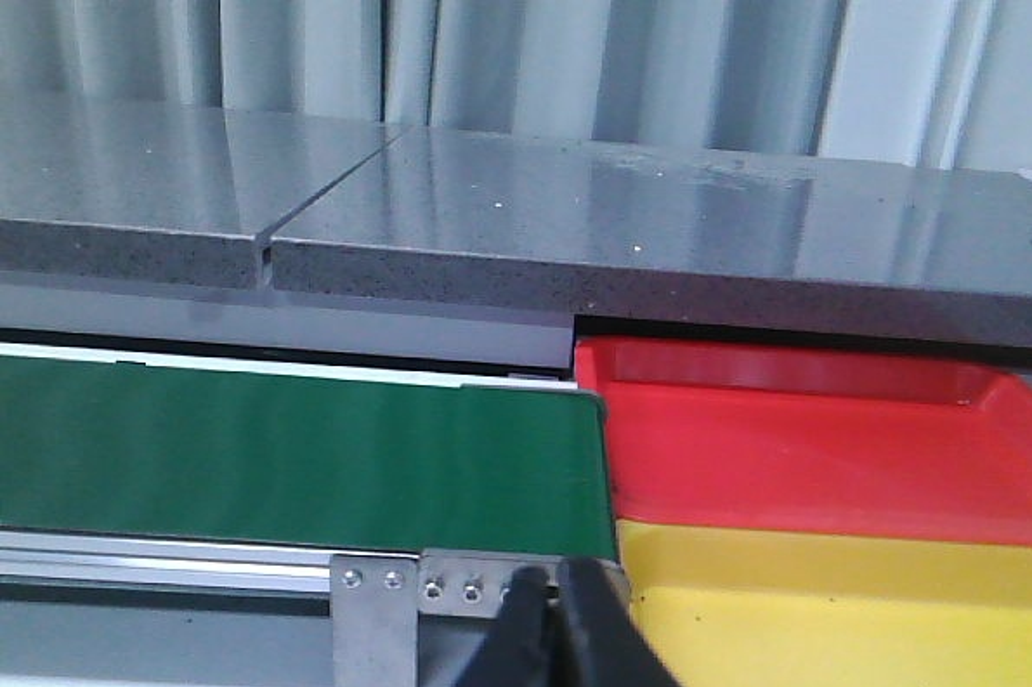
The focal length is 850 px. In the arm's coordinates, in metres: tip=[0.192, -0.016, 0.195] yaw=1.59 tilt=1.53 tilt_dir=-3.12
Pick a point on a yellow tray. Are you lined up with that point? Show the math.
Yellow tray: pixel (902, 677)
Spot straight below the gripper: below the image
Offset right in the image ≈ 0.154 m
Offset up in the image ≈ 0.205 m
Image right, in the arm's axes = (cos(yaw), sin(yaw)) = (cos(1.59), sin(1.59)) = (-0.019, 1.000)
Image up, in the arm's axes = (-sin(yaw), cos(yaw)) = (-1.000, -0.019)
Move = offset right × image right + offset up × image up = 0.154 × (-0.019, 1.000) + 0.205 × (-1.000, -0.019) = (-0.208, 0.150) m
Target = tip + move = (0.192, -0.016) + (-0.208, 0.150) = (-0.016, 0.134) m
Distance to move = √((-0.208)² + 0.150²) = 0.256 m
Lined up (within 0.02 m)? 0.256 ≥ 0.02, so no
